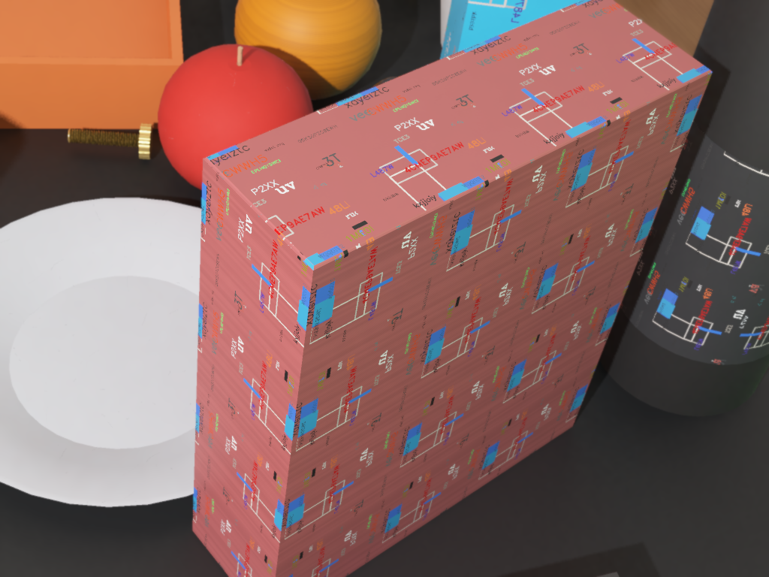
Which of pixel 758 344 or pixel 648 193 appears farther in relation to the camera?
pixel 758 344

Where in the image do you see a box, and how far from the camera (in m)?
(422, 283), 0.403 m

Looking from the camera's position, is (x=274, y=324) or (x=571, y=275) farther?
(x=571, y=275)

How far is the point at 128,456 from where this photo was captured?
0.547 metres

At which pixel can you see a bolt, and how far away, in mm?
(116, 139), 678 mm

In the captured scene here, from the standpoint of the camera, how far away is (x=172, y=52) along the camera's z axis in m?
0.681

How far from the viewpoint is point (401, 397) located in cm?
44.9

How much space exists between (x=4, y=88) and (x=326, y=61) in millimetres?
172

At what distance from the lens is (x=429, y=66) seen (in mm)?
424

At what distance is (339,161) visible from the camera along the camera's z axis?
386 mm

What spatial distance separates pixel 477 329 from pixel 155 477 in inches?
6.54

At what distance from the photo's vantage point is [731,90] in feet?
1.611

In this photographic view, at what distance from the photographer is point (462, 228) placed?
15.63 inches

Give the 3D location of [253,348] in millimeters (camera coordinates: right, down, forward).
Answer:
(-43, 19, 408)

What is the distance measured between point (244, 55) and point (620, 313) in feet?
0.748

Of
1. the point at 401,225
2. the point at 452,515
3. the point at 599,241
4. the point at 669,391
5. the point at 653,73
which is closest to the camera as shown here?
the point at 401,225

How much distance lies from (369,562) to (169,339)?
147 millimetres

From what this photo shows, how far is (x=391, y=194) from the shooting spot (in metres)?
0.379

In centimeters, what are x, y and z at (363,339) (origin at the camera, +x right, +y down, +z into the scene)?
(-0.7, 1.6, 40.1)
